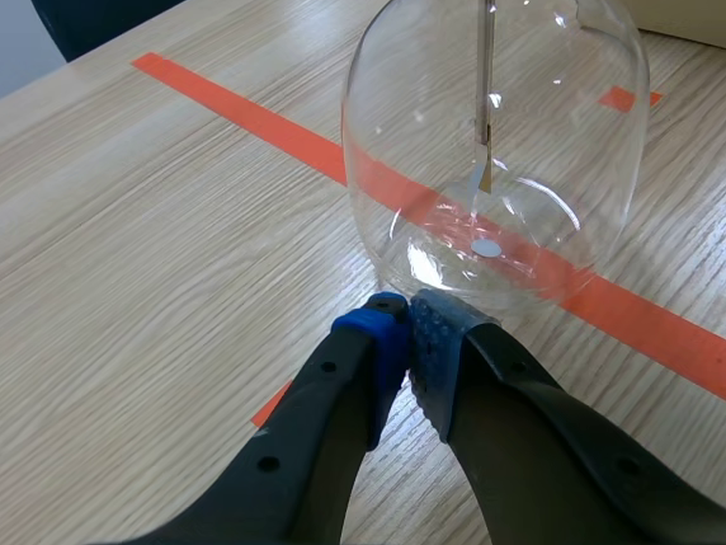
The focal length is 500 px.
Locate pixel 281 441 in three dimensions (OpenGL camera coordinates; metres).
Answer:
(-0.012, -0.024, -0.071)

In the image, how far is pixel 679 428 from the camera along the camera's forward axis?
0.140m

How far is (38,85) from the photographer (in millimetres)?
392

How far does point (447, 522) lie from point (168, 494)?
8.9cm

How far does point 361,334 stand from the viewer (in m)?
0.105

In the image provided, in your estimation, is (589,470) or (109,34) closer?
(589,470)

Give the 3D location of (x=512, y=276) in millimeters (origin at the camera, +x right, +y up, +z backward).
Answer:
(55, -2, -183)

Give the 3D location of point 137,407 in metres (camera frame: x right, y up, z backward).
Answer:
(-0.083, -0.050, -0.182)

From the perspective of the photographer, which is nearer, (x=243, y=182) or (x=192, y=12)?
(x=243, y=182)

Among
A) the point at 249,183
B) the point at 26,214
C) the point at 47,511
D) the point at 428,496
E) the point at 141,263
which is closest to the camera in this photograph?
the point at 428,496

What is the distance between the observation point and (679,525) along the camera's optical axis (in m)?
0.055

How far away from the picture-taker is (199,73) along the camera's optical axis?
13.75 inches

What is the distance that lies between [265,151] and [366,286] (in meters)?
0.116

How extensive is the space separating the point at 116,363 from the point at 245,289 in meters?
0.059

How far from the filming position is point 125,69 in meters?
0.379

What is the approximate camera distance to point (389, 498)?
14.3cm

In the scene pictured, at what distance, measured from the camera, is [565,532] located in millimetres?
69

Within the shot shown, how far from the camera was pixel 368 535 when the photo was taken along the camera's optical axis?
13.8 cm

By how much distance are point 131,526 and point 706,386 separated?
0.182m

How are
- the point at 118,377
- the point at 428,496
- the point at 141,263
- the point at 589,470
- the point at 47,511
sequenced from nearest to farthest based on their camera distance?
the point at 589,470 < the point at 428,496 < the point at 47,511 < the point at 118,377 < the point at 141,263

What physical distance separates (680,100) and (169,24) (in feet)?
1.245

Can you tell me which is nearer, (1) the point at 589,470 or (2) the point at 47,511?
(1) the point at 589,470

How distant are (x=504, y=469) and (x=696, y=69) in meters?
0.250
